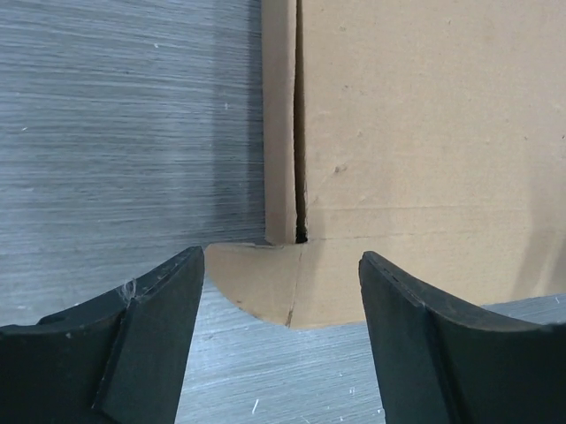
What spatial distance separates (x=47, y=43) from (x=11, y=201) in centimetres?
9.3

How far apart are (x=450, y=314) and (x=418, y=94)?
16.3 centimetres

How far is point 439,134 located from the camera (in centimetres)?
21.1

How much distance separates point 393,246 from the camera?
0.202m

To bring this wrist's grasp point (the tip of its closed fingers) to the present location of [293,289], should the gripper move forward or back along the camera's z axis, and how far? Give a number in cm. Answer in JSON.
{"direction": "forward", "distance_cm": 4.2}

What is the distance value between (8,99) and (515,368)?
0.250 m

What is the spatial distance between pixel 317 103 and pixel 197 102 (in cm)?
8.6

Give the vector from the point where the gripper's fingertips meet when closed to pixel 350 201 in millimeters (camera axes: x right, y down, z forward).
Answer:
(39, -23, 42)

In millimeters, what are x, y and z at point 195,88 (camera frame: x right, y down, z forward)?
(-58, -81, 225)

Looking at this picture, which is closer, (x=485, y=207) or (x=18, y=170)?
(x=18, y=170)

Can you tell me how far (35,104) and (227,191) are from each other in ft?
0.395

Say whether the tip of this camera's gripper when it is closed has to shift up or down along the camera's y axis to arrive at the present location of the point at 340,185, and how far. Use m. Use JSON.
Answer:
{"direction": "up", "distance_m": 0.033}

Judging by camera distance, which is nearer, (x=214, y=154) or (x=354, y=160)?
(x=354, y=160)

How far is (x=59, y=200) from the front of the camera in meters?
0.201

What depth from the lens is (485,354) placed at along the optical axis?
0.186 feet

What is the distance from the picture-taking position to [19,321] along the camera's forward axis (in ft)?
0.643

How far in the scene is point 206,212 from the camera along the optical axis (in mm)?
229

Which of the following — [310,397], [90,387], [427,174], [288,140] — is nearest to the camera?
[90,387]

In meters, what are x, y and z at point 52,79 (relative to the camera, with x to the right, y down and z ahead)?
(-0.133, -0.077, 0.198)

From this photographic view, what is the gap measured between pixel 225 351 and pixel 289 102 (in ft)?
0.551

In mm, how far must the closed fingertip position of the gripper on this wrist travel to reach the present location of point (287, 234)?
37

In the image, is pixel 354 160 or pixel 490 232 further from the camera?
pixel 490 232

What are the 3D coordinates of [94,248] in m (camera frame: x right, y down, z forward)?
(-0.114, 0.021, 0.208)

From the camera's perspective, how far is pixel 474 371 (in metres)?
0.060

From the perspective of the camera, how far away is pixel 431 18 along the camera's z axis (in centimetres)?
21.0

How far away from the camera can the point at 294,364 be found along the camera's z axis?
0.832 ft

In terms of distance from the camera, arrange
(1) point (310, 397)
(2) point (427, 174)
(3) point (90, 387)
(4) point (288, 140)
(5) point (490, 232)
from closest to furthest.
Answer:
(3) point (90, 387) < (4) point (288, 140) < (2) point (427, 174) < (5) point (490, 232) < (1) point (310, 397)
